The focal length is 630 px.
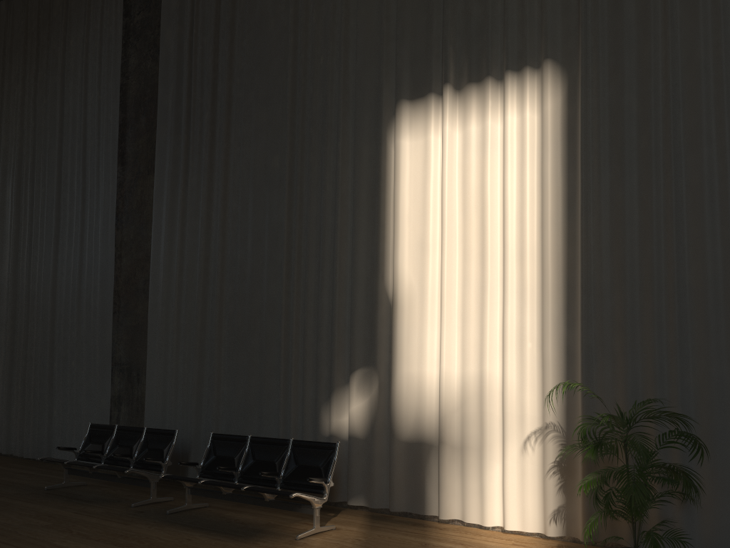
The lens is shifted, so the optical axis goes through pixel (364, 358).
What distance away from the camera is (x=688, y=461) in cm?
505

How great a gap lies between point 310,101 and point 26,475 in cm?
664

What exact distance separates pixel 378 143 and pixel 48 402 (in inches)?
279

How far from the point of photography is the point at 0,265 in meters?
11.5

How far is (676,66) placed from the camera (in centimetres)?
525

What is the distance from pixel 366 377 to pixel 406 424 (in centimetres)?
73

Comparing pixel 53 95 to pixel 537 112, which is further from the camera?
pixel 53 95

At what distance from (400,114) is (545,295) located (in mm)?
2588

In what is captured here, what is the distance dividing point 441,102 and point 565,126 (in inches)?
55.2

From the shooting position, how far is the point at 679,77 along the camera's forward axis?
5244 mm

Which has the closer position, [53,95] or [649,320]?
[649,320]

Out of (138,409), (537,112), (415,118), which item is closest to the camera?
(537,112)

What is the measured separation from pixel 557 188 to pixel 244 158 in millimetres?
4160

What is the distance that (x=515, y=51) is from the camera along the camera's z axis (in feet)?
19.9

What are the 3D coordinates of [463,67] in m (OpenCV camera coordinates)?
(1.00, -2.96, 6.37)

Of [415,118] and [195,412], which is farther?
[195,412]

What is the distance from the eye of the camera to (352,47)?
7227 millimetres

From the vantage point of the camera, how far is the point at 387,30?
689 cm

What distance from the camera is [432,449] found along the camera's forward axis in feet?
20.9

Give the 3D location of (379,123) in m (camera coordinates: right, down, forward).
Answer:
(0.16, -2.58, 6.86)

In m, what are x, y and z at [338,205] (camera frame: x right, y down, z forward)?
(-0.30, -1.74, 7.11)

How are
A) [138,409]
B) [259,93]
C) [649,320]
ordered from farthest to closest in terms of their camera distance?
[138,409] > [259,93] > [649,320]

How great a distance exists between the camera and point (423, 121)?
659cm
